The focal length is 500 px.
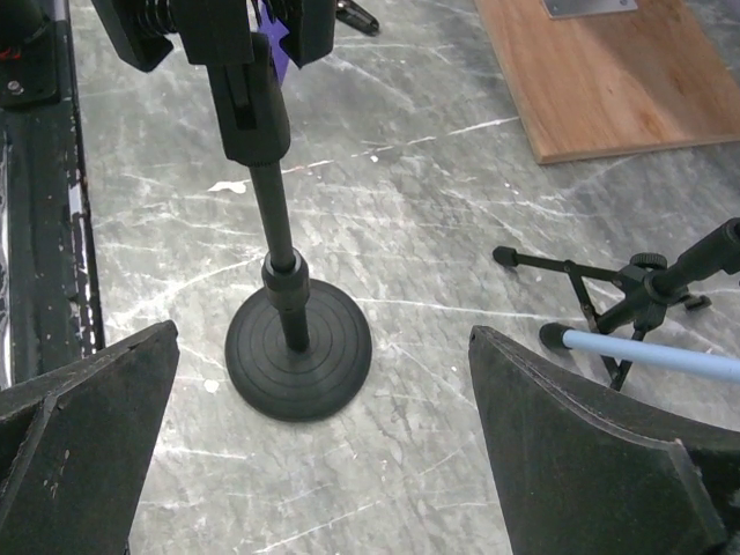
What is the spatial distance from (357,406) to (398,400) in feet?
0.099

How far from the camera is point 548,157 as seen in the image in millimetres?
465

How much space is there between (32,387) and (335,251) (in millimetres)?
335

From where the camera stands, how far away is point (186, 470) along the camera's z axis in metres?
0.341

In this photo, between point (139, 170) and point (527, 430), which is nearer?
point (527, 430)

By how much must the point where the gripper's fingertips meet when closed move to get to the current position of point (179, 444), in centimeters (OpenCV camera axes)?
(-12.0, 10.1, 19.9)

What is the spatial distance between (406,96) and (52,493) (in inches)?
18.73

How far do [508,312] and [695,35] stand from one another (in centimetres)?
38.7

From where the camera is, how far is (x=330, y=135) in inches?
18.53

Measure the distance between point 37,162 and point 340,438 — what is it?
36.5 cm

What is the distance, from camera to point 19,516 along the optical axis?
0.074 m

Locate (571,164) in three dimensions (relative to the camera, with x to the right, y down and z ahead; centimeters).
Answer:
(18.6, -10.5, 47.5)

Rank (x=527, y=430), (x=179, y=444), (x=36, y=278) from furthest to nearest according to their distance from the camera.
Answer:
(x=36, y=278) → (x=179, y=444) → (x=527, y=430)

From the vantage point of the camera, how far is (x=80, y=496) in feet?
0.304

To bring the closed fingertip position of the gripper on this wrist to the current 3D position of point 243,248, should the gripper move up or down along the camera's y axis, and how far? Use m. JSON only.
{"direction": "up", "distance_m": 0.043}

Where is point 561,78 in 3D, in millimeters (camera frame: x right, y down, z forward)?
(188, -196, 503)

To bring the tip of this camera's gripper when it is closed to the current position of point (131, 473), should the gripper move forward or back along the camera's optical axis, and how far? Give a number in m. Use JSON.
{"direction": "back", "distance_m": 0.033}

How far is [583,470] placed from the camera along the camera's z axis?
82 millimetres

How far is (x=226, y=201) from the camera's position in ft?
1.419

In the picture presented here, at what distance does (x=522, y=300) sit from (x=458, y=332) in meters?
0.061

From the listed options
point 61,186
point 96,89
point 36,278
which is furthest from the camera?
point 96,89

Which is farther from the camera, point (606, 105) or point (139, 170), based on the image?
point (606, 105)

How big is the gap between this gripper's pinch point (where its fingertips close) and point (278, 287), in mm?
112

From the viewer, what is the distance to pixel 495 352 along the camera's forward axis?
126 mm

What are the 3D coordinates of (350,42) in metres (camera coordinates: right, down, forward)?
(-0.021, -0.247, 0.523)

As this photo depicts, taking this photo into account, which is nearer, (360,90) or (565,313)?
(565,313)

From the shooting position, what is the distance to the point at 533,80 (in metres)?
0.499
